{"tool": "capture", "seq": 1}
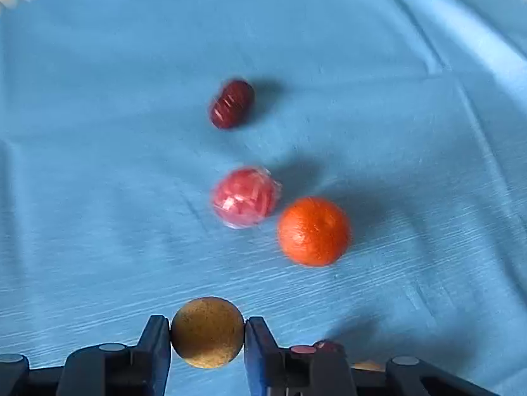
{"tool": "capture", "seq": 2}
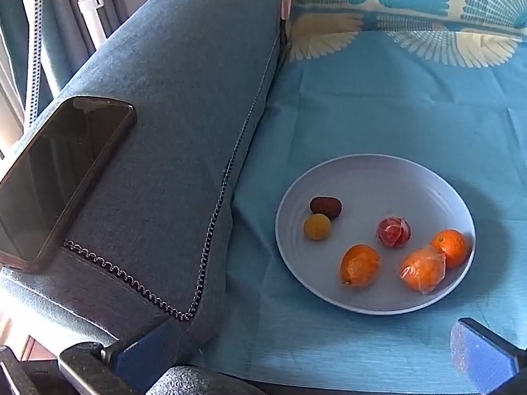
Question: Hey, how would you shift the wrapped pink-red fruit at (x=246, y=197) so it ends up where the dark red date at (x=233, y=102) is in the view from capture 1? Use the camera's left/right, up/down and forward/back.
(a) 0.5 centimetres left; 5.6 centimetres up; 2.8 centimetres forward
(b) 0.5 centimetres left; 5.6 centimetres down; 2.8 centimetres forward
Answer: a

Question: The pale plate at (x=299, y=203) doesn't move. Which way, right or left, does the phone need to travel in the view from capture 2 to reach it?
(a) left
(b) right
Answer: b

